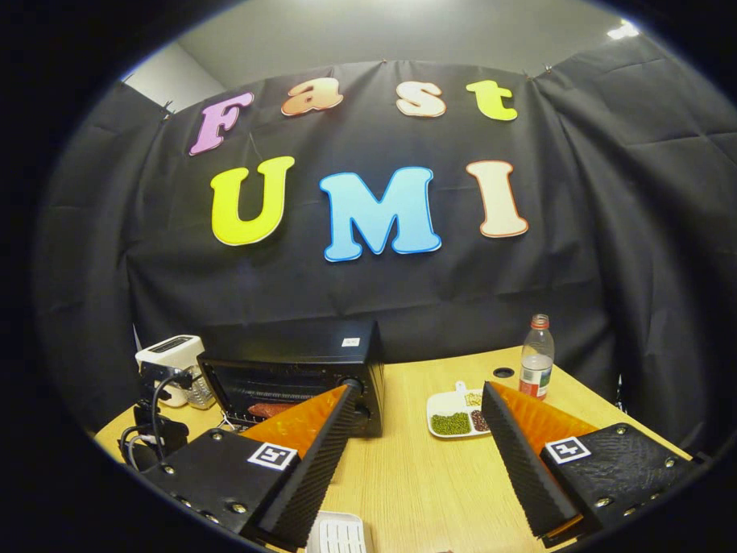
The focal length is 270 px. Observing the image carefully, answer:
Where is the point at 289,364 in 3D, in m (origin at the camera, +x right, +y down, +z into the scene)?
(-0.123, 0.147, 0.357)

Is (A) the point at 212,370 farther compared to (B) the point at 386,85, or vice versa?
(B) the point at 386,85

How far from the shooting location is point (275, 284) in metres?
0.726

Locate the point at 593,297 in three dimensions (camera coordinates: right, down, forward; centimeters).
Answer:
(73.3, 7.9, 61.4)

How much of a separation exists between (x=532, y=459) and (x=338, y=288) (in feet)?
2.192

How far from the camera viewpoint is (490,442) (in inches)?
11.73

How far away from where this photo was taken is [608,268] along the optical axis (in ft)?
1.780

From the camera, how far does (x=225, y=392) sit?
1.313 feet

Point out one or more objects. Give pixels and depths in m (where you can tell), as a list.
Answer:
- oven (297,364): 0.355 m
- white plate (337,542)
- meat (269,409)

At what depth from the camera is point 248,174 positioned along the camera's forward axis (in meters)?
0.720

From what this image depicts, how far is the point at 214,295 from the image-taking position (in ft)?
2.462

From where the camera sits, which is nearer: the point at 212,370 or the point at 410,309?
the point at 212,370

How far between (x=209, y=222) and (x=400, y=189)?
0.638m

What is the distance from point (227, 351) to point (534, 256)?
0.814 metres

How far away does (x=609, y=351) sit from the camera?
1.850 feet

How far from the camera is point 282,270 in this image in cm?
72.2

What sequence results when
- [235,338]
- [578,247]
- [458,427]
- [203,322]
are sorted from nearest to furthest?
[458,427] < [235,338] < [578,247] < [203,322]

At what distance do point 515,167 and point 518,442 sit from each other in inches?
32.91
